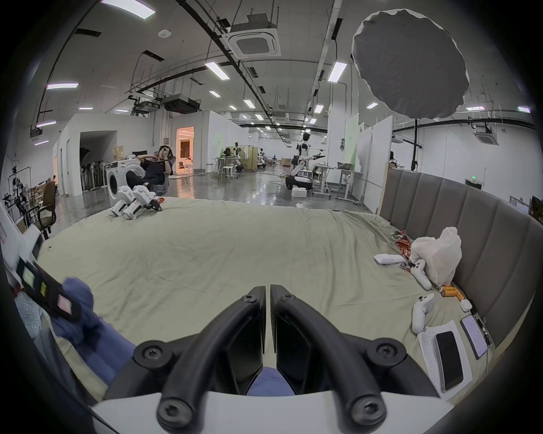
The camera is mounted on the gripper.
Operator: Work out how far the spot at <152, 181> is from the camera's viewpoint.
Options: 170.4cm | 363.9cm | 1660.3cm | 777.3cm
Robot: 170.4cm
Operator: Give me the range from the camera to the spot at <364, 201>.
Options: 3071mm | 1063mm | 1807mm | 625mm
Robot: 3071mm
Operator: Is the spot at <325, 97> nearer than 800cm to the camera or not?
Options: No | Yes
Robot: Yes
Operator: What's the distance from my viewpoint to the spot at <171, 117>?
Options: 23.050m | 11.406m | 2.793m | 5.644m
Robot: 5.644m
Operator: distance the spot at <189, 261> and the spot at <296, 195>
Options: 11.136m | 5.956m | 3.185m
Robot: 3.185m
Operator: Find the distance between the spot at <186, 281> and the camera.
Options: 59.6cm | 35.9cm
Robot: 35.9cm
